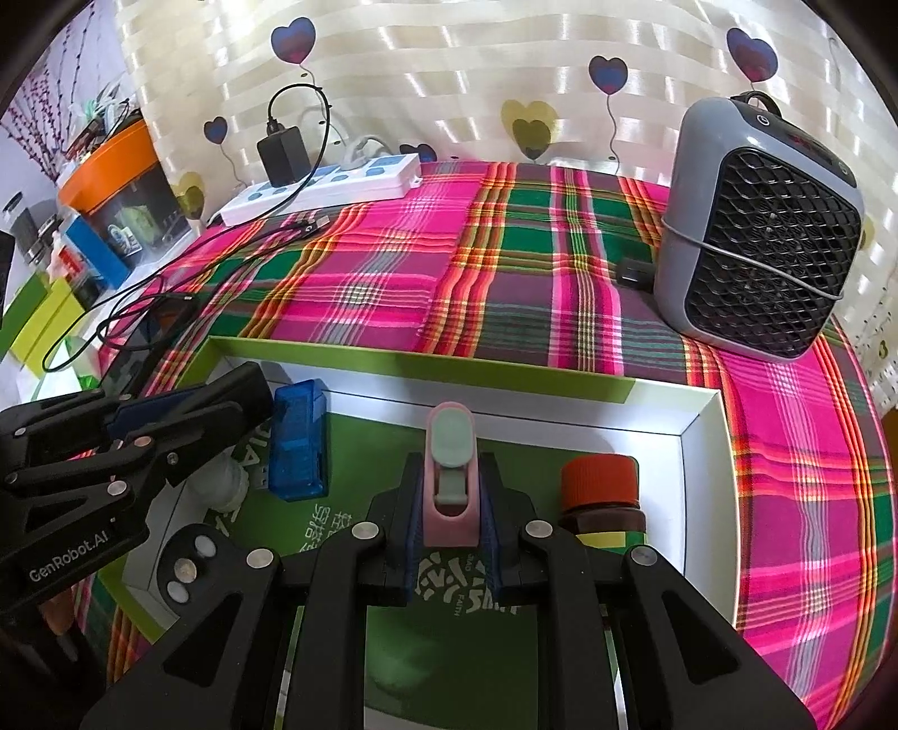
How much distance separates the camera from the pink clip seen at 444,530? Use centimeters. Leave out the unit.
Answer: 10.0
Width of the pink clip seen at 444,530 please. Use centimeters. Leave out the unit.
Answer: 1.7
